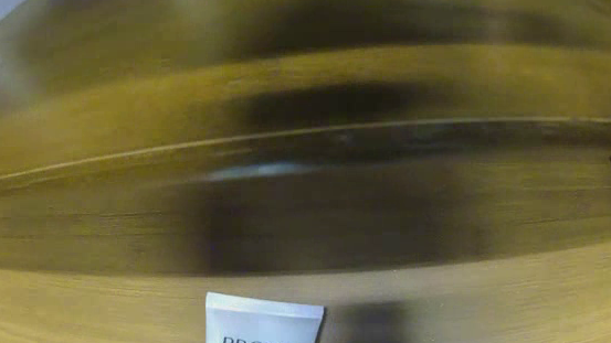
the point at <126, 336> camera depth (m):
0.152
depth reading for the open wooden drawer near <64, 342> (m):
0.150
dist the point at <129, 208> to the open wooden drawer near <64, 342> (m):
0.102
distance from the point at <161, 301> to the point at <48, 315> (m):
0.083
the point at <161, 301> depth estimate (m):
0.162
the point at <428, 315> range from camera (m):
0.150
